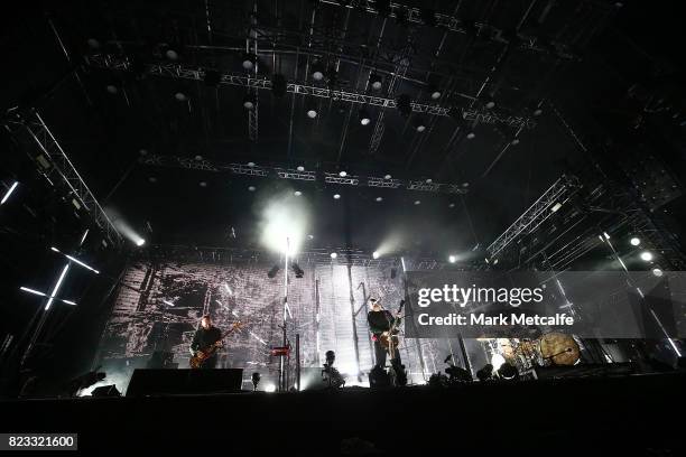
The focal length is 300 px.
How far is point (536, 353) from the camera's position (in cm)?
904

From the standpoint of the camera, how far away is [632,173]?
6.38 metres

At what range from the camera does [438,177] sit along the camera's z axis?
10.7 meters

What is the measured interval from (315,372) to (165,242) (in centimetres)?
697

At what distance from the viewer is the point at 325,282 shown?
11.7 meters

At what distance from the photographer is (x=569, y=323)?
30.6 ft

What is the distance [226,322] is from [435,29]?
10438mm

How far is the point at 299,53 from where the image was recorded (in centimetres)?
689

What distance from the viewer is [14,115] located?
217 inches

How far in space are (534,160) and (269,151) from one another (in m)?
8.07

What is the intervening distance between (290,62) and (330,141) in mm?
2639

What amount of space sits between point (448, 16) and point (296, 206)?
7.18 m

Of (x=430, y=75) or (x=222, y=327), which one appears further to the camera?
(x=222, y=327)

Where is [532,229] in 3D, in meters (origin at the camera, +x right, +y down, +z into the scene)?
(5.61, 0.02, 8.90)

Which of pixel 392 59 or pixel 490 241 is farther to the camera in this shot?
pixel 490 241

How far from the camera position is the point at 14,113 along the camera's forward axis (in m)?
5.52

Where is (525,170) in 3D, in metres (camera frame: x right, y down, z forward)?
(5.50, -1.74, 9.09)

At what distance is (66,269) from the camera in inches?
282

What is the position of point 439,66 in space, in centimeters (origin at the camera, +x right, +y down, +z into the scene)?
(252, -421, 784)

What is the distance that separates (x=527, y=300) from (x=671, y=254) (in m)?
4.57

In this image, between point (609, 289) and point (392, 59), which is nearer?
point (392, 59)
